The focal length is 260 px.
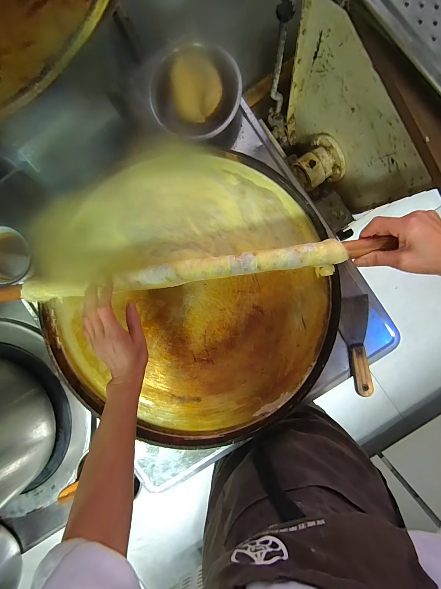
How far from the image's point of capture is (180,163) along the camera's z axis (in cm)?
47.9

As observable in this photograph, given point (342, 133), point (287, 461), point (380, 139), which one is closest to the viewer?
point (287, 461)

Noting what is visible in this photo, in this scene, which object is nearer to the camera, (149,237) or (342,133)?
(149,237)

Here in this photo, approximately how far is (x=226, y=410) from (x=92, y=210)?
0.449 meters

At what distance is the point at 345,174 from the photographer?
632mm

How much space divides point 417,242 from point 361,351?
249 mm

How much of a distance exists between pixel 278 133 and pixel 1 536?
1366 mm

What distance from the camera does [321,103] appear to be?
568mm

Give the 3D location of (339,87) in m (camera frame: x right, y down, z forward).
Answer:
(0.228, -0.398, 0.495)

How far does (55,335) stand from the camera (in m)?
0.492

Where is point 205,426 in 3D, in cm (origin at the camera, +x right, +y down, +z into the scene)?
(-2.8, 25.0, 48.8)

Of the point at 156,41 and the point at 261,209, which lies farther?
the point at 156,41

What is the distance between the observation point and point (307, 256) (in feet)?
1.148

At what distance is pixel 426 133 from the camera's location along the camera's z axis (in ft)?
1.107

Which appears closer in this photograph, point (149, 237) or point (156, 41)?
point (149, 237)

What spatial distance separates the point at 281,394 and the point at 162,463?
293 millimetres

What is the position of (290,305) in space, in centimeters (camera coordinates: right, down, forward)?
(12.7, 2.1, 46.6)

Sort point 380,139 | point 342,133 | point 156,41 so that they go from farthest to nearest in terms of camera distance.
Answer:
point 156,41, point 342,133, point 380,139

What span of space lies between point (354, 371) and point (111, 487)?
42.8cm

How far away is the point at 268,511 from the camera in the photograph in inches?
14.88

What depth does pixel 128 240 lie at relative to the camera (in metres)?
0.479

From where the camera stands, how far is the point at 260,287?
0.468 metres

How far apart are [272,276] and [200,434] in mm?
328
